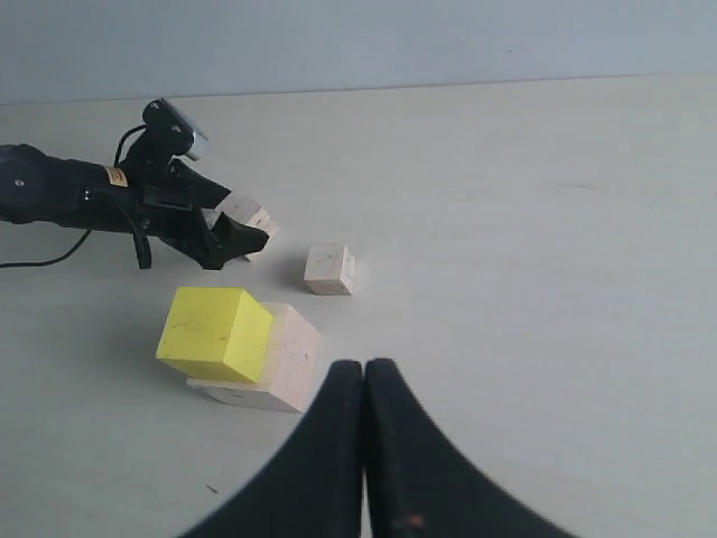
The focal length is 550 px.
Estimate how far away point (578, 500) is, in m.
0.418
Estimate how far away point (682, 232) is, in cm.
49.3
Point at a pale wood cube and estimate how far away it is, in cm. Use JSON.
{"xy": [240, 207], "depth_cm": 60.0}
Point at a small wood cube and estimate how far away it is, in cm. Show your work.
Position in the image: (329, 275)
Edge pixels: (329, 244), (329, 294)
Apparent size = 294 − 244 = 50 px
True size ≈ 5.1 cm
Depth = focal length × true size ÷ apparent size = 550 × 5.1 ÷ 50 = 56.1 cm
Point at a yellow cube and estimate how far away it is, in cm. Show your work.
Position in the image: (215, 336)
Edge pixels: (167, 323), (267, 343)
Apparent size = √((267 − 167)² + (343 − 323)²) = 102 px
True size ≈ 8.1 cm
Depth = focal length × true size ÷ apparent size = 550 × 8.1 ÷ 102 = 43.7 cm
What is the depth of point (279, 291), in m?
0.592
